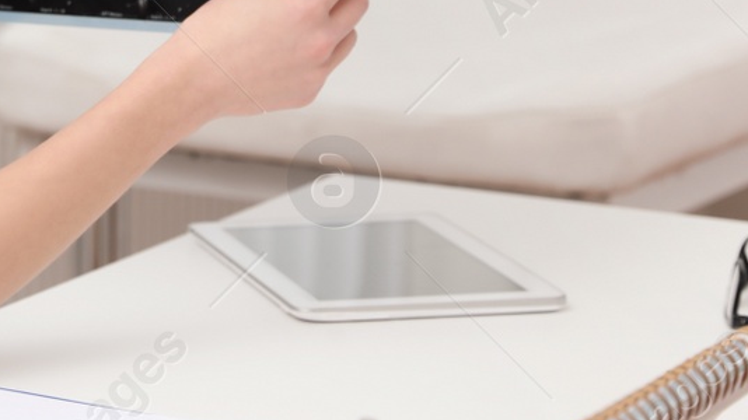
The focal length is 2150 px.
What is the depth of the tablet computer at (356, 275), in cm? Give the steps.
Opposite edges: (194, 228), (563, 306)
True size ≈ 26.3 cm
Size in the image = √((563 - 194)² + (306 - 228)²) = 377 px
Distance from the camera = focal length · true size / size in the image = 2150 · 26.3 / 377 = 150.0 cm
